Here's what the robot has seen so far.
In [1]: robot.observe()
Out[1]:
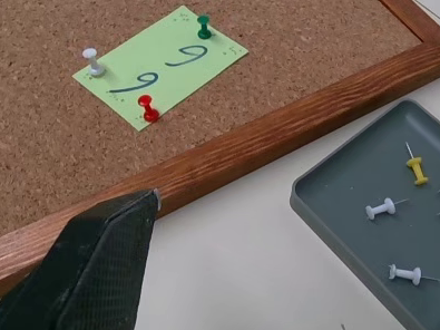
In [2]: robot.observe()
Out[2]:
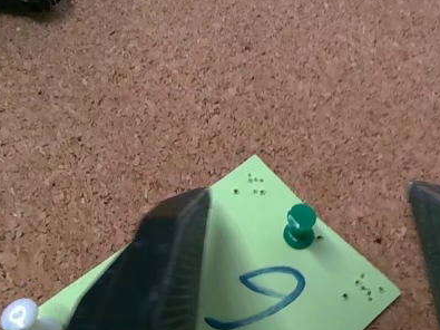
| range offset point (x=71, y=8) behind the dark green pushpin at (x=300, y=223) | 6.0 cm |
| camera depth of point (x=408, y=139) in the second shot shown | 12.5 cm |
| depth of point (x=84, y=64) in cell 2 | 14.7 cm |
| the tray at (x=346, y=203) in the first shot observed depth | 20.7 cm |
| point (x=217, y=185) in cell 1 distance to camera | 21.1 cm |
